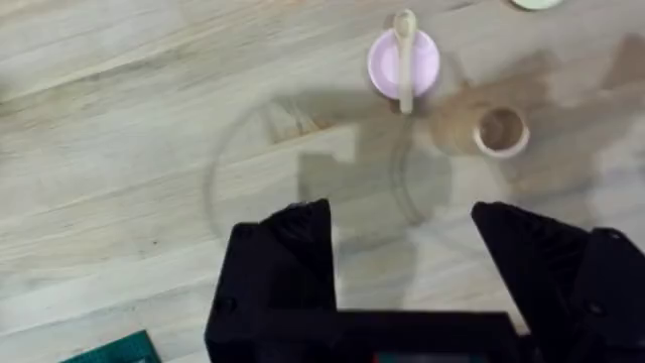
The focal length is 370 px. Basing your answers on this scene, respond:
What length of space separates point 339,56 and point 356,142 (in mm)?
100

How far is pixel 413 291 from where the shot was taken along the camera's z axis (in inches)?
18.02

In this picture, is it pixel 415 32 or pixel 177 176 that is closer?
pixel 415 32

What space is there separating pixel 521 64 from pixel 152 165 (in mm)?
447

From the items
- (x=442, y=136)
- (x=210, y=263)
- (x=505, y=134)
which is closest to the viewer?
(x=505, y=134)

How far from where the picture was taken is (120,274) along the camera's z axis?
463 millimetres

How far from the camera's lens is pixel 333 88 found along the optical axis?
426mm

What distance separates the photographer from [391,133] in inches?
16.99

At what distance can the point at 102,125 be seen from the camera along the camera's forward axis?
1.436 feet

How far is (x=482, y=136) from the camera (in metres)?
0.412

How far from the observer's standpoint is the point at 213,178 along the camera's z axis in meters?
0.444

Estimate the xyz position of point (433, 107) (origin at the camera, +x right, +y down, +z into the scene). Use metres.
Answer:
(0.133, -0.090, 0.426)

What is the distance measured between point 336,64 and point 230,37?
12.5cm

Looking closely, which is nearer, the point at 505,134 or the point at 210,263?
the point at 505,134

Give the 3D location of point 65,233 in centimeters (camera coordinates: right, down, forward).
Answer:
(-31.7, 6.0, 45.7)

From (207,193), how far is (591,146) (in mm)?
458

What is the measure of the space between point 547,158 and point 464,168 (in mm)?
98

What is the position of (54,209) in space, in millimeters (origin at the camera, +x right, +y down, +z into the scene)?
(-327, 30, 453)

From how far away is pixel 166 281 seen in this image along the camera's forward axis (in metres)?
0.463

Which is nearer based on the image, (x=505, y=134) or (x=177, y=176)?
(x=505, y=134)

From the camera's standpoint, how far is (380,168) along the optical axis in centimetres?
43.8

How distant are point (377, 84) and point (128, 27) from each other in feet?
0.960

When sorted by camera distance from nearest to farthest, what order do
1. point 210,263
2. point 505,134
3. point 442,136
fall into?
point 505,134 < point 442,136 < point 210,263
